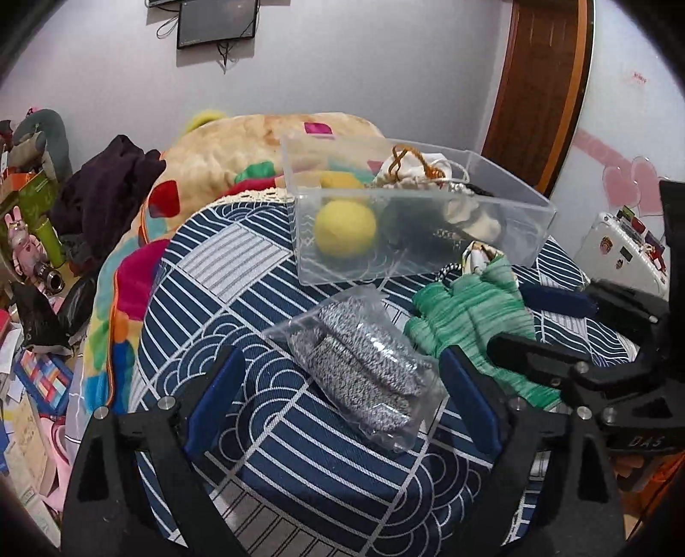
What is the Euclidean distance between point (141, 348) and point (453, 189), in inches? approximately 9.7 inches
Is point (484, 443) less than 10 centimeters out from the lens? yes
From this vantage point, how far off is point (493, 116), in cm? approximately 166.8 centimeters
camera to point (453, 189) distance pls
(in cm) approximately 16.6 centimeters
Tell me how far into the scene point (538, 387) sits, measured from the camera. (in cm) approximately 10.9 centimeters
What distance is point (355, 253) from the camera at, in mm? approximately 175 millimeters
